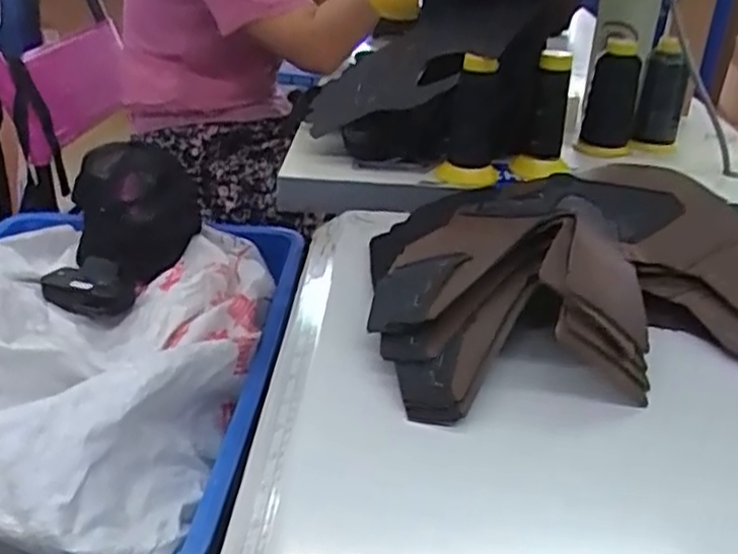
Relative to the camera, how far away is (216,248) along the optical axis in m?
0.866

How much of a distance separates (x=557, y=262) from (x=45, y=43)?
2.487 metres

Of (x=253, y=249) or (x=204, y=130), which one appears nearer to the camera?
(x=253, y=249)

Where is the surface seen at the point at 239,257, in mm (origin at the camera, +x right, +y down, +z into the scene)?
(-154, -24, 888)

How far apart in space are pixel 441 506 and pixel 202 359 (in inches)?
10.98

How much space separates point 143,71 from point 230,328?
544 mm

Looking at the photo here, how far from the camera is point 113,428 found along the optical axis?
56.1cm

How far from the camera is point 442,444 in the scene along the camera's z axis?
1.455 ft

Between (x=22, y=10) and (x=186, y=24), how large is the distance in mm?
1661

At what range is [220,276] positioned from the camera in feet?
2.588

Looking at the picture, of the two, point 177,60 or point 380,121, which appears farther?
point 177,60

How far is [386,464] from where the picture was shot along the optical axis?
45.7cm

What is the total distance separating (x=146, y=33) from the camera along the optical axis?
1088mm

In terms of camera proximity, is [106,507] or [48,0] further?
[48,0]

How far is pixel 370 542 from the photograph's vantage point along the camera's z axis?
0.478 m

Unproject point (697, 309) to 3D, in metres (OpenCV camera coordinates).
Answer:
(0.236, 0.024, 0.535)

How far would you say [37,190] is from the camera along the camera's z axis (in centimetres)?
111.2

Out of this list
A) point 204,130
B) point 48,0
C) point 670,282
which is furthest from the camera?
point 48,0

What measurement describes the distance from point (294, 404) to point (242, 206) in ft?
2.254

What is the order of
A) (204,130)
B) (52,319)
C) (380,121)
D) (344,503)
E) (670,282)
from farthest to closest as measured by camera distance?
(204,130) → (52,319) → (380,121) → (670,282) → (344,503)

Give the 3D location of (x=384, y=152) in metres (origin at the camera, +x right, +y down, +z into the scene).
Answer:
(0.015, -0.122, 0.731)

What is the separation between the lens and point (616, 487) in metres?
0.448

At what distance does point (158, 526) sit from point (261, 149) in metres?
0.676
